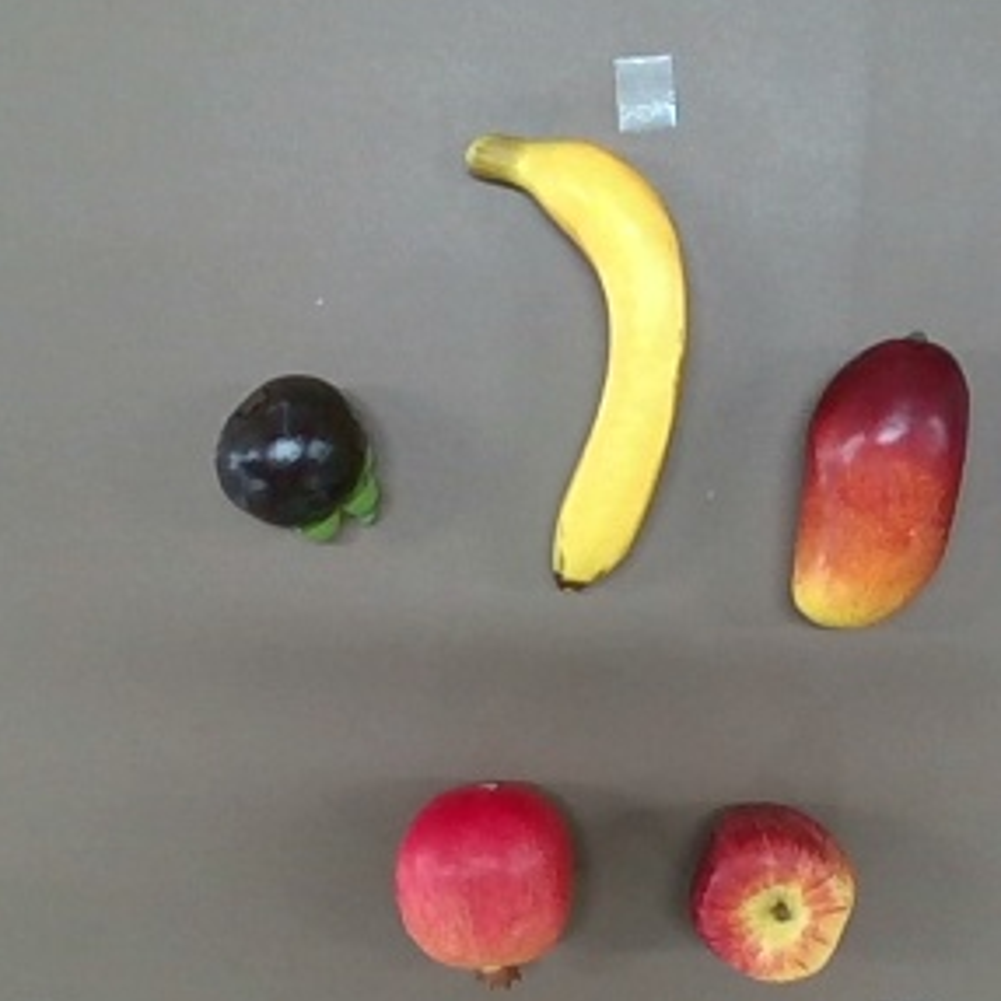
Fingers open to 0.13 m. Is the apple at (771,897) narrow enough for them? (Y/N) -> Y
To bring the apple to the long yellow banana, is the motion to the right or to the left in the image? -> left
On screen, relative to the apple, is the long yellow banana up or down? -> up
